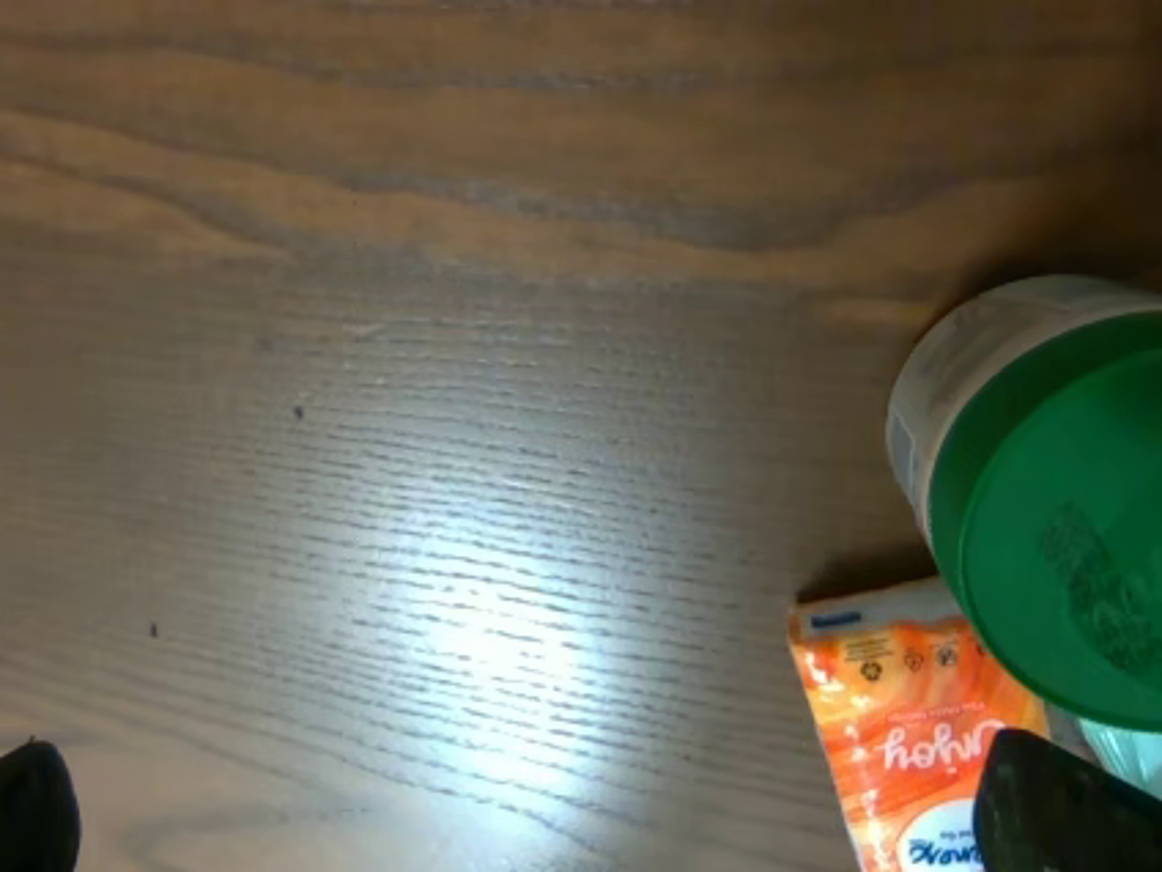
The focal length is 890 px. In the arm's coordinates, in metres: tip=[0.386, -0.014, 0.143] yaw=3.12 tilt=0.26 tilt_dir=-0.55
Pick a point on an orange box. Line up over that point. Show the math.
Orange box: pixel (911, 689)
Where the gripper would land: (642, 454)
Gap right in the picture: about 0.068 m
Gap up in the picture: about -0.045 m
Picture right, in the arm's axes = (cos(yaw), sin(yaw)) = (cos(3.12), sin(3.12)) = (-1.000, 0.022)
Picture up, in the arm's axes = (-sin(yaw), cos(yaw)) = (-0.022, -1.000)
Move = gap right * picture right + gap up * picture up = 0.068 * (-1.000, 0.022) + (-0.045) * (-0.022, -1.000) = (-0.067, 0.046) m
Goal = tip + move = (0.386, -0.014) + (-0.067, 0.046) = (0.319, 0.032) m
Distance to move = sqrt((-0.067)^2 + 0.046^2) = 0.081 m
Lined up to begin with (within 0.02 m)? 0.081 >= 0.02, so no
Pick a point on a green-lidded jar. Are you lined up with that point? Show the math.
Green-lidded jar: pixel (1141, 453)
Where the gripper would land: (642, 454)
Gap right in the picture: about 0.081 m
Gap up in the picture: about 0.028 m
Picture right, in the arm's axes = (cos(yaw), sin(yaw)) = (cos(3.12), sin(3.12)) = (-1.000, 0.022)
Picture up, in the arm's axes = (-sin(yaw), cos(yaw)) = (-0.022, -1.000)
Move = gap right * picture right + gap up * picture up = 0.081 * (-1.000, 0.022) + 0.028 * (-0.022, -1.000) = (-0.082, -0.026) m
Goal = tip + move = (0.386, -0.014) + (-0.082, -0.026) = (0.304, -0.040) m
Distance to move = sqrt((-0.082)^2 + (-0.026)^2) = 0.086 m
Lined up (within 0.02 m)? 0.086 >= 0.02, so no
